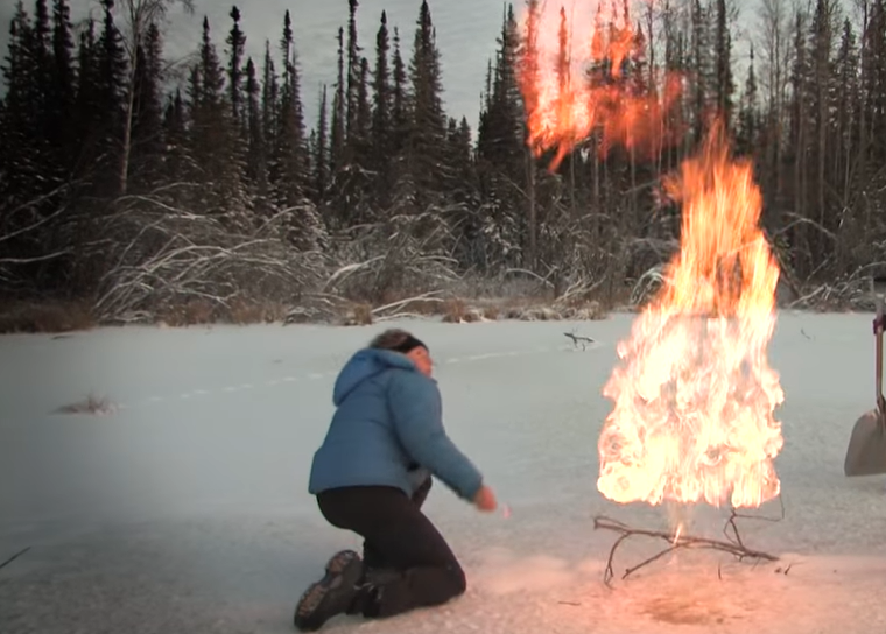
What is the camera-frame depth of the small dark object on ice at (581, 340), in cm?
1027.0
